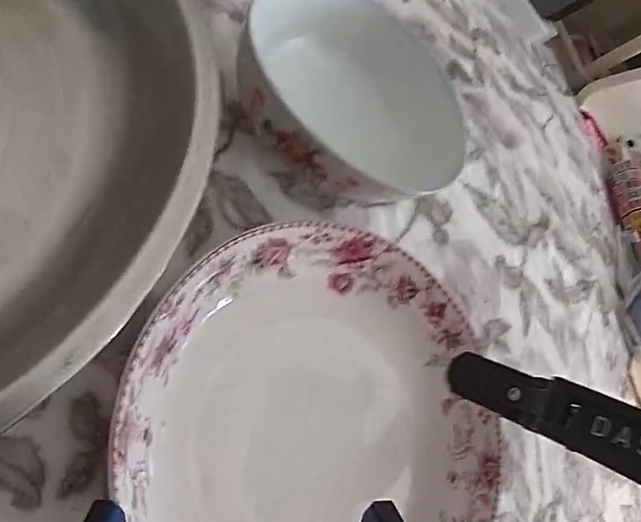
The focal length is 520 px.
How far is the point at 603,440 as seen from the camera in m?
0.12

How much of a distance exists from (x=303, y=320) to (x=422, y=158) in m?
0.10

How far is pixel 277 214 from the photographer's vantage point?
0.22 metres

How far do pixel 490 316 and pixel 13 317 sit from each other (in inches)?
9.79

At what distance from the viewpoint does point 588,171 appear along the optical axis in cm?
47.3

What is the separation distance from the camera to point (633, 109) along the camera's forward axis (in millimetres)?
529

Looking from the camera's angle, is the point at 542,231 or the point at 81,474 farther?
the point at 542,231

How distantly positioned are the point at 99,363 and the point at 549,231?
0.33 metres

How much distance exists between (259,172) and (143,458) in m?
0.13

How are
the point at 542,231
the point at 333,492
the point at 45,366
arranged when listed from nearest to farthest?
the point at 45,366
the point at 333,492
the point at 542,231

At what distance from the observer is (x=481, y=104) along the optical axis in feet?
1.19

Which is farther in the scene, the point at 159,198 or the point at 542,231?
the point at 542,231

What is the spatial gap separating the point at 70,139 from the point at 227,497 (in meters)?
0.14

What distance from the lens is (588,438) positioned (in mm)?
128

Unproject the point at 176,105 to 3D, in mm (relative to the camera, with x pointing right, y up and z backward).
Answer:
(-41, 49, -148)

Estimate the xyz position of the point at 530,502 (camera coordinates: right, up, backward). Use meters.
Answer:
(0.133, -0.136, -0.271)

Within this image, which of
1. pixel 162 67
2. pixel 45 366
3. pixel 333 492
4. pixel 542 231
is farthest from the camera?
pixel 542 231

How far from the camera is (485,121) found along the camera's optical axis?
1.177 ft

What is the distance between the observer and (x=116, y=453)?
129mm

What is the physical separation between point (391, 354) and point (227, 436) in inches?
3.43

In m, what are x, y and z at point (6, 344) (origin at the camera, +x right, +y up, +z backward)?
(-0.080, -0.018, -0.114)

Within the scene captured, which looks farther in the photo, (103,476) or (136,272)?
(103,476)

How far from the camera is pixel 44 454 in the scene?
139mm
